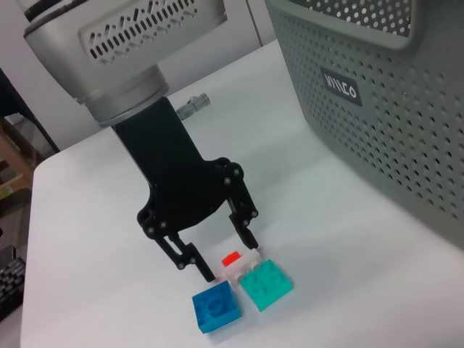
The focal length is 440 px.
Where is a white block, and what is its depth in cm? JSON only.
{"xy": [249, 261], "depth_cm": 35.3}
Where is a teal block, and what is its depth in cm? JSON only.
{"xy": [266, 283], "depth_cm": 33.7}
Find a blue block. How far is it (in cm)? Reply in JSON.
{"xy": [216, 308], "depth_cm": 33.5}
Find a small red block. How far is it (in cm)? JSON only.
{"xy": [234, 257], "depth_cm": 36.5}
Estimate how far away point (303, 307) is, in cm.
32.0
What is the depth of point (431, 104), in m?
0.248
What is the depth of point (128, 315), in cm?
38.0
